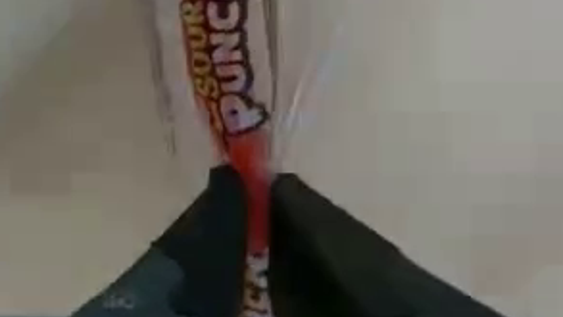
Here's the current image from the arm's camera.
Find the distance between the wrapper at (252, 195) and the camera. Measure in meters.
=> Looks like 0.098 meters.
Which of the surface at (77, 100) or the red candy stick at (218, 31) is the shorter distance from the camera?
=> That's the red candy stick at (218, 31).
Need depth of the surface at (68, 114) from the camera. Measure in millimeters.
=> Maybe 129 millimeters.
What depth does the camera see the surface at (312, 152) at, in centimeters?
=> Estimated at 15.6 centimeters.
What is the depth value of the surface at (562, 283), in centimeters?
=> It's roughly 20.5 centimeters from the lens.
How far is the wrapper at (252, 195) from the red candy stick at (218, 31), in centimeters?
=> They're about 2.8 centimeters apart.
